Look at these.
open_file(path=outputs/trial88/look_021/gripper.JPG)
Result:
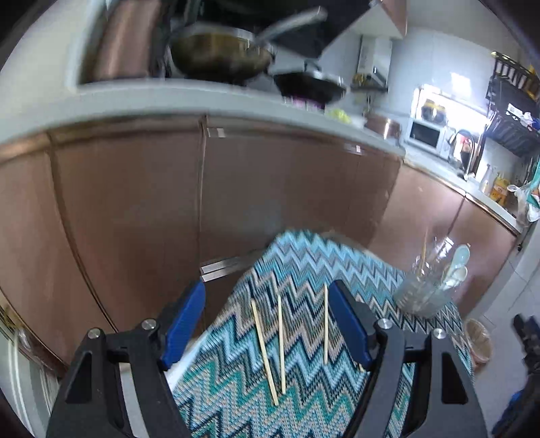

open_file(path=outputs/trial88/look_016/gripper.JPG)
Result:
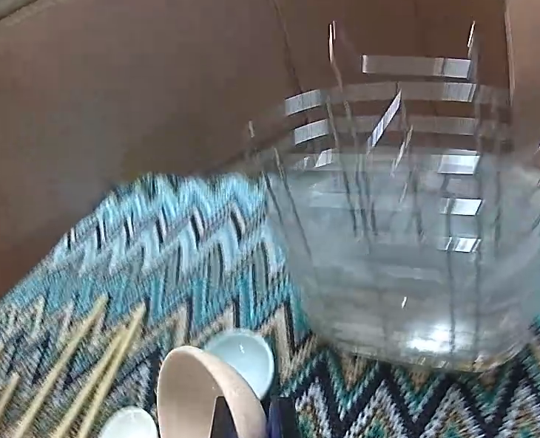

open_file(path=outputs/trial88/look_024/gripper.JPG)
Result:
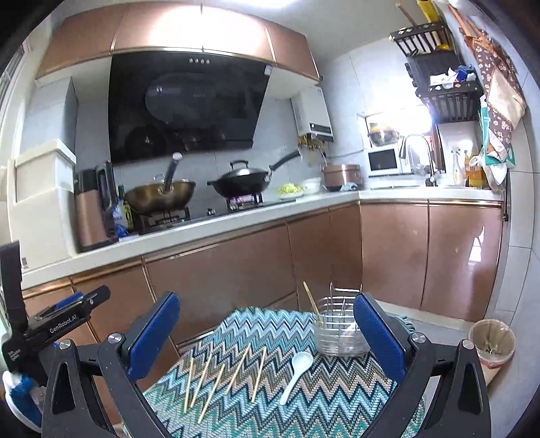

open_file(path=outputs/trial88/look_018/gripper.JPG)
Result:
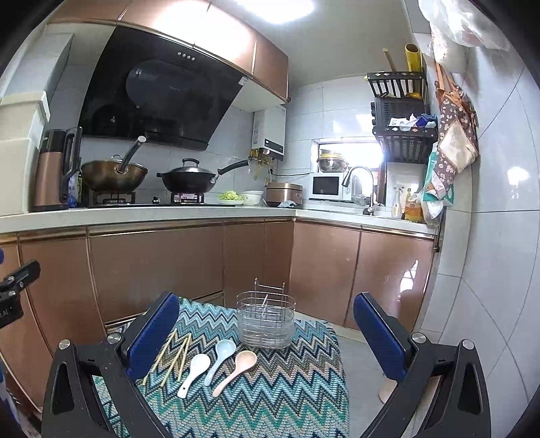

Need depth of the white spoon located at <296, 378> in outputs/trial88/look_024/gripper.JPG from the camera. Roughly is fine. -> approx. 0.38 meters
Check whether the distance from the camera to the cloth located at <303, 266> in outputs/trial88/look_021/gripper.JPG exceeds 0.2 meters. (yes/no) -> yes
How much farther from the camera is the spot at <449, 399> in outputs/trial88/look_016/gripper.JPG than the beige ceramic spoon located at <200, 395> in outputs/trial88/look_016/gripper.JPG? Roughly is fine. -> approx. 0.08 meters
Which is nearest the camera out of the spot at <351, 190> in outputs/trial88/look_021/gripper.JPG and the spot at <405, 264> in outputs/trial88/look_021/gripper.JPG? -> the spot at <351, 190> in outputs/trial88/look_021/gripper.JPG
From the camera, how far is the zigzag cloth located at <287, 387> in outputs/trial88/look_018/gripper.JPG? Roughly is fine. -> approx. 0.34 meters
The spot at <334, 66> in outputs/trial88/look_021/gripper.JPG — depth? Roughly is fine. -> approx. 1.04 meters
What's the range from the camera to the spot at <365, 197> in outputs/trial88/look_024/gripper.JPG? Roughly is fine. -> approx. 1.13 meters
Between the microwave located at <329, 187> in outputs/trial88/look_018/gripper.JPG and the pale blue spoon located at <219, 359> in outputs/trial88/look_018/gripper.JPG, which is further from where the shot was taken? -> the microwave
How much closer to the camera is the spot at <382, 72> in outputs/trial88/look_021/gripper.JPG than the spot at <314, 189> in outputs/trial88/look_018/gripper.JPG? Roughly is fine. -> 0.71 meters
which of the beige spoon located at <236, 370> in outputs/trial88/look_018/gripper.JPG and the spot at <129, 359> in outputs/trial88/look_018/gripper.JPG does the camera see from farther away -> the beige spoon located at <236, 370> in outputs/trial88/look_018/gripper.JPG
